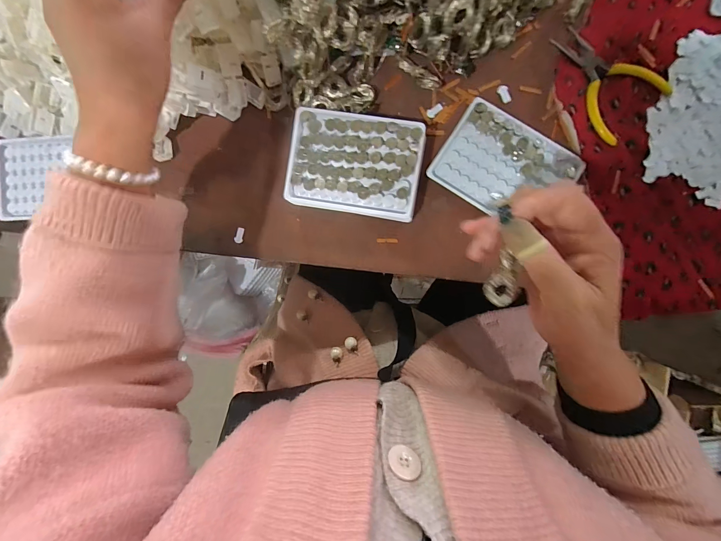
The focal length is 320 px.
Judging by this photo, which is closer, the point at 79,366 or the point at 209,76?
the point at 79,366

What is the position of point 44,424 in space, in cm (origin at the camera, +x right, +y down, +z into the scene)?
(-19.5, 9.5, 19.7)

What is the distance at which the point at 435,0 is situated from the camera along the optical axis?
0.28m

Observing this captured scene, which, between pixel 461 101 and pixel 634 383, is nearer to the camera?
pixel 634 383

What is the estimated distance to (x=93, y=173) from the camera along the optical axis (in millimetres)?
216

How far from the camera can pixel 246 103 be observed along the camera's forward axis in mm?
350

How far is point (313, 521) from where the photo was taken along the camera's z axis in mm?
182

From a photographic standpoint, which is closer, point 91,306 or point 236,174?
point 91,306

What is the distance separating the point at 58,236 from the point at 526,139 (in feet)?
1.33

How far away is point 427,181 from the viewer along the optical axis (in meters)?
0.34

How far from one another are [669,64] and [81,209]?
0.52 metres

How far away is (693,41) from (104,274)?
0.56 metres

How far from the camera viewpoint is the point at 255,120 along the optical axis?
354 mm

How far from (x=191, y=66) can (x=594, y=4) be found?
40.6 centimetres

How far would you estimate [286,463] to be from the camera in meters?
0.21

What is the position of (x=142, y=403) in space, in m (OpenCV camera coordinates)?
(-0.178, 0.108, 0.259)

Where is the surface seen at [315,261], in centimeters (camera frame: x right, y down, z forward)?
(-5.0, -1.0, 35.8)

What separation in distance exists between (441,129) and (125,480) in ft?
1.28

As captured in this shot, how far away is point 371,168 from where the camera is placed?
319 mm

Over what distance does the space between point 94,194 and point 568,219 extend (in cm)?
32.0

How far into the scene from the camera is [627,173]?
12.30 inches

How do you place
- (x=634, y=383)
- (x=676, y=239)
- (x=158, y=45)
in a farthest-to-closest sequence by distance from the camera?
(x=676, y=239) → (x=634, y=383) → (x=158, y=45)

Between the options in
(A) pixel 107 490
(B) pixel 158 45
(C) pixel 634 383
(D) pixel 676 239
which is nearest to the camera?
(A) pixel 107 490
